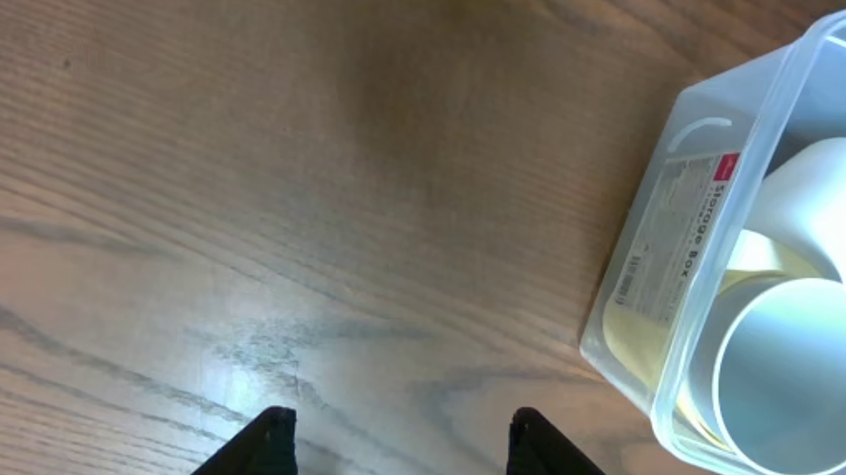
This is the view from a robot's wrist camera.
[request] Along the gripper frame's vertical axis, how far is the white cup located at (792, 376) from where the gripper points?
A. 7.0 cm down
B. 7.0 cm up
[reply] A.
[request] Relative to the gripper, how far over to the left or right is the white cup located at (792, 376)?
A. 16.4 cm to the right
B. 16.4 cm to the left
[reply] A.
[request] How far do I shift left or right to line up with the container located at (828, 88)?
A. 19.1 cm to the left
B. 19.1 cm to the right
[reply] B.
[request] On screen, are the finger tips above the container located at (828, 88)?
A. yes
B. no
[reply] B.
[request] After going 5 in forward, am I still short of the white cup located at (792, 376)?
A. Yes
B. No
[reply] B.
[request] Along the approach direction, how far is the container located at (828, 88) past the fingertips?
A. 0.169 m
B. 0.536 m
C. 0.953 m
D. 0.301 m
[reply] A.
